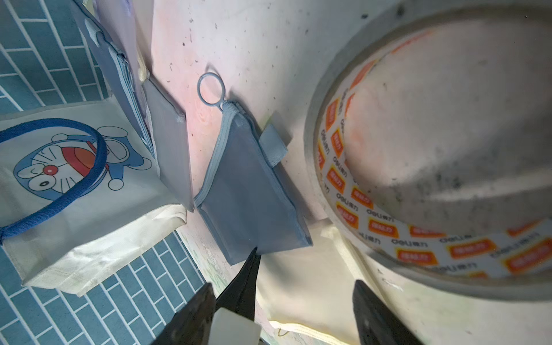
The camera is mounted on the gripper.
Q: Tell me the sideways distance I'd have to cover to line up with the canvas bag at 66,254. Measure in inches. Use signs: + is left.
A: 13.2
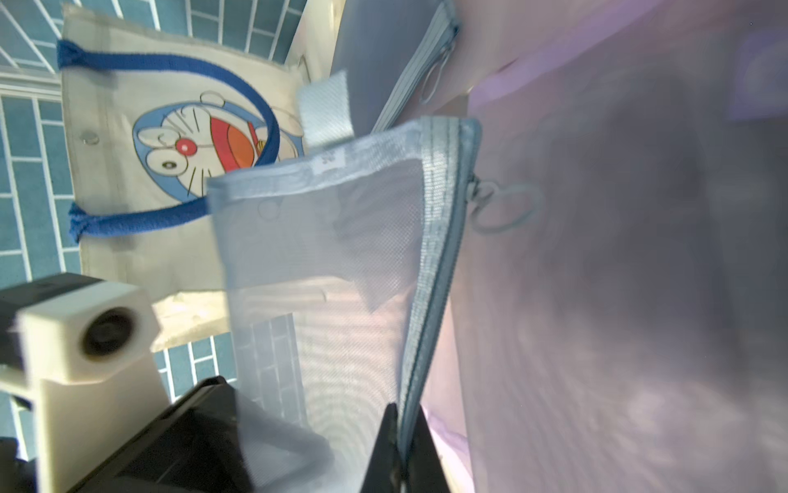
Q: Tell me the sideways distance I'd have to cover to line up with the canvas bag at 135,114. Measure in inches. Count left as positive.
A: 9.9
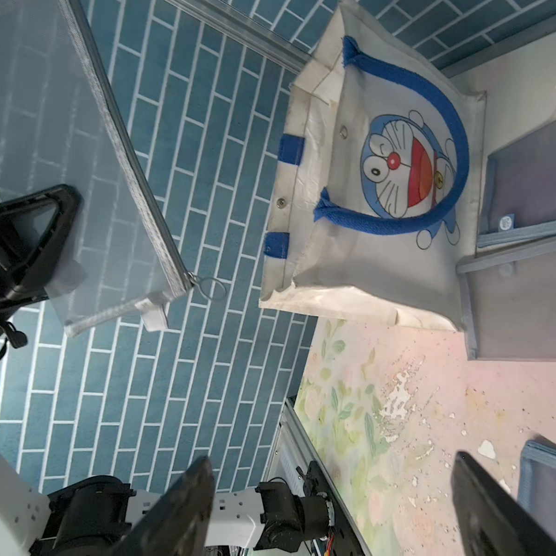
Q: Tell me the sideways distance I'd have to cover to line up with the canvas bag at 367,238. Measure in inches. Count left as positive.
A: -1.8
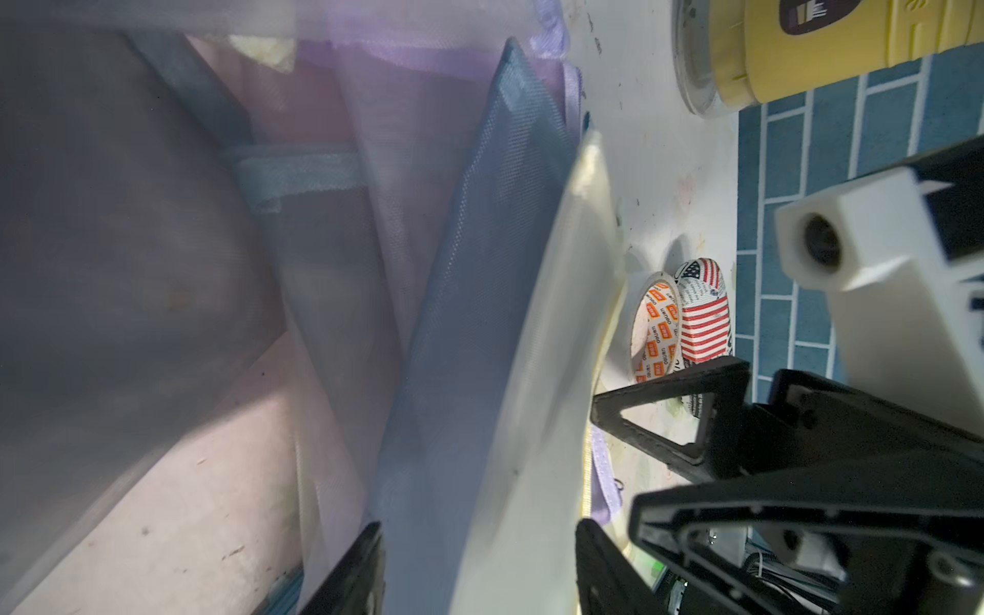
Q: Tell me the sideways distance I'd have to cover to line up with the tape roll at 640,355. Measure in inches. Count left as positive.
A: -5.1
